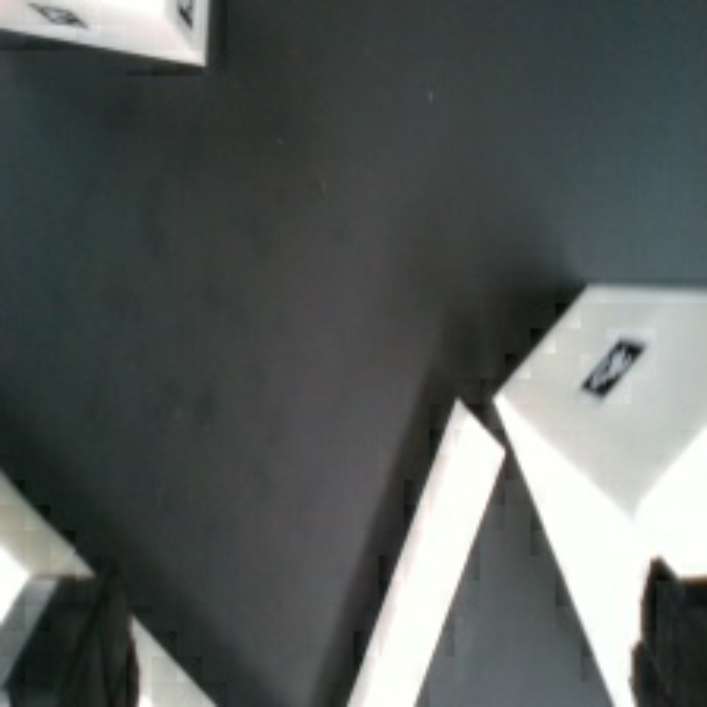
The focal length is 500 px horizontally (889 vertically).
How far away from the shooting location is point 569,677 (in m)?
0.274

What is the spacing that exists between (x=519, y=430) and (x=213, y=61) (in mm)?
193

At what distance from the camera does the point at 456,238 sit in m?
0.265

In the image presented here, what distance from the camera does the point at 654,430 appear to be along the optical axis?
15.1 centimetres

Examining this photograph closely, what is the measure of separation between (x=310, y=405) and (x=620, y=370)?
148mm

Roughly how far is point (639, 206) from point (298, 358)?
0.612ft

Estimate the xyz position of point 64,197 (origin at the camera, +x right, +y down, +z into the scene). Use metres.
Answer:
(-0.155, -0.045, 0.264)

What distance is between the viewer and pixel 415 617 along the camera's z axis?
0.811 ft

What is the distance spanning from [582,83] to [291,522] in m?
0.202

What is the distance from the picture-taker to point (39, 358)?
267 millimetres

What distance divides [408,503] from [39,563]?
0.618 feet

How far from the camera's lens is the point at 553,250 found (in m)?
0.266

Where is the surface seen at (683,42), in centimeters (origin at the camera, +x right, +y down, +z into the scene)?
(17.1, -9.0, 26.2)

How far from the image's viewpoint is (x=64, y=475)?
269 millimetres

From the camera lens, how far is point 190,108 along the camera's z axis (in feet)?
0.862

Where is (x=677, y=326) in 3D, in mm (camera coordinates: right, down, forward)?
(113, -4, 177)

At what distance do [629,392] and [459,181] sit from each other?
0.115 meters

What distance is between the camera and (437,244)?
0.265 meters
